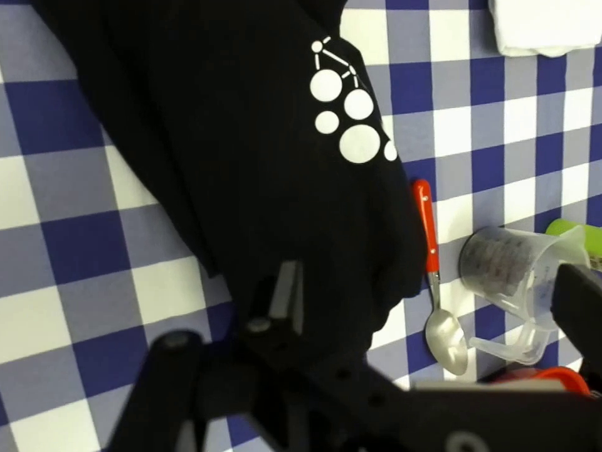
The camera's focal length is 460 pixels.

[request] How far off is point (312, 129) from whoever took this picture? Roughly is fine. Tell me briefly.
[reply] Maybe 12 in.
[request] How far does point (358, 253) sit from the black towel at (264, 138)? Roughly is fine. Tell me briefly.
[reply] approx 4 in
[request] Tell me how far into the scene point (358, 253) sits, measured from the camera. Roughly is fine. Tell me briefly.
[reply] It's about 13 in away.
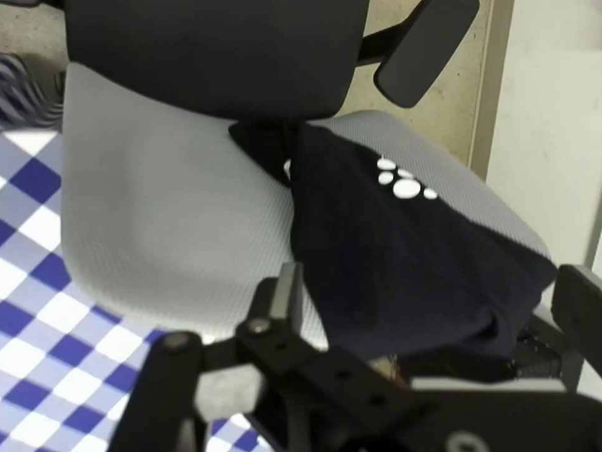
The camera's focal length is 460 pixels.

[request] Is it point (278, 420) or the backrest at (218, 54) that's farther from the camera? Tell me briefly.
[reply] the backrest at (218, 54)
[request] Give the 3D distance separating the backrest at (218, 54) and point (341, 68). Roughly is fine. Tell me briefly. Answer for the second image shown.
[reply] Looks like 9 in.
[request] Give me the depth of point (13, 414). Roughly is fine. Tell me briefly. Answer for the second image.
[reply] The camera is 25 in from point (13, 414).
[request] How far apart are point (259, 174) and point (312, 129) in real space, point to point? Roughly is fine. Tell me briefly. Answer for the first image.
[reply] About 2 in apart.
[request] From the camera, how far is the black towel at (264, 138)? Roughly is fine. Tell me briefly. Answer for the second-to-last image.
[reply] The black towel at (264, 138) sits about 11 in away.
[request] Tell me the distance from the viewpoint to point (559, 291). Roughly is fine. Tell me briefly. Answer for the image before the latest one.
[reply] The camera is 6 in from point (559, 291).
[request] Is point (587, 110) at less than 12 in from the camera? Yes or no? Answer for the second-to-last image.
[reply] no
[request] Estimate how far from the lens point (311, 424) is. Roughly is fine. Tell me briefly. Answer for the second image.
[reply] I'd say 4 in.
